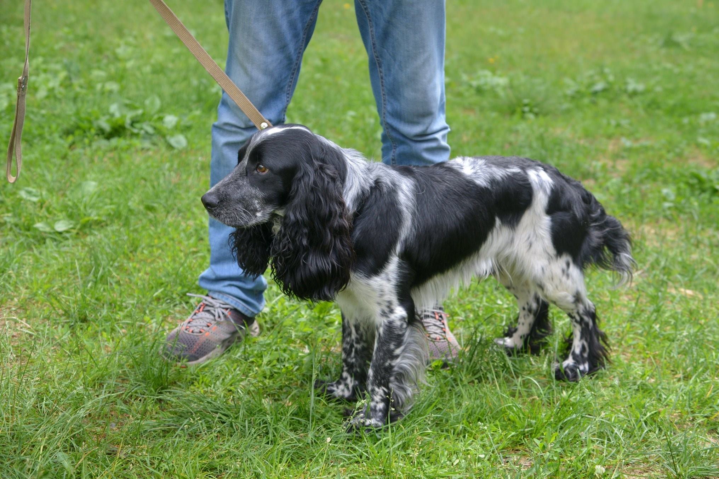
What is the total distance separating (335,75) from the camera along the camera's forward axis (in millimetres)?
8102

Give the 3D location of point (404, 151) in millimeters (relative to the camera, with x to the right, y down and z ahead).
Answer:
(221, -432, 3236)

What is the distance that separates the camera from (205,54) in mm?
2738

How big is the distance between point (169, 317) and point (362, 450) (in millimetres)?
1471

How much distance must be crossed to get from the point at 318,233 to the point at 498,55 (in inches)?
330

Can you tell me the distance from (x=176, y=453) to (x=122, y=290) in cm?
143

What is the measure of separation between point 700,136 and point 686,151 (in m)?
0.48

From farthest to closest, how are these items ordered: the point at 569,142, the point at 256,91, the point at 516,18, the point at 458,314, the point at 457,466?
the point at 516,18
the point at 569,142
the point at 458,314
the point at 256,91
the point at 457,466

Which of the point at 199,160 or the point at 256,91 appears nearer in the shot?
the point at 256,91

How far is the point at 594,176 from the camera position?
19.0ft

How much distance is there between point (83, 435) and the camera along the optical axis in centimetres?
241

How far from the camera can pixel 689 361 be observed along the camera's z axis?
10.4 ft

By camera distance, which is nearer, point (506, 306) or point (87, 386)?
point (87, 386)

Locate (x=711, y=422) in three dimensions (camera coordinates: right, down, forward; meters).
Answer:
(1.49, 0.77, 2.78)

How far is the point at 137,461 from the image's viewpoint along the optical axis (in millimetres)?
2352

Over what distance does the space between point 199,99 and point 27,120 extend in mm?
1529

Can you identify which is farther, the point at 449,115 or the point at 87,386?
the point at 449,115

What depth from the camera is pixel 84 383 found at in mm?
2668

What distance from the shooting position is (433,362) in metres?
3.07

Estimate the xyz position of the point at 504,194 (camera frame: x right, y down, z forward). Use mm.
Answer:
(633, -198, 2865)

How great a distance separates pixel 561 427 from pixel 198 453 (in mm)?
1427

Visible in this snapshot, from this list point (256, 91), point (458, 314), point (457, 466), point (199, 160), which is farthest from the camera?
point (199, 160)

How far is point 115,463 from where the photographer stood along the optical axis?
2.27m
